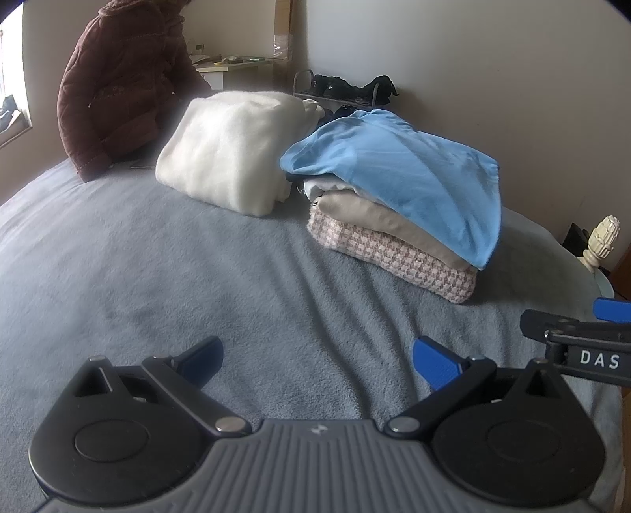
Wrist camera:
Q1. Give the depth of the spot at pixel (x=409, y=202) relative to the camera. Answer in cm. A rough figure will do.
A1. ~28cm

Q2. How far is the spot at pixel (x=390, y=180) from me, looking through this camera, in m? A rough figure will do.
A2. ~0.28m

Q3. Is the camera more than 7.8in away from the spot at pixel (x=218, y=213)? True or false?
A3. true

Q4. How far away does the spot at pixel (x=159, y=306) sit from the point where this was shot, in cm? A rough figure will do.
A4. ~34cm

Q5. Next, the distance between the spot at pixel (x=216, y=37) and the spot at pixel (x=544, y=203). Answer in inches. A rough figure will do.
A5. ~87in

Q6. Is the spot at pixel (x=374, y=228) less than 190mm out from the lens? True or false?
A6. false

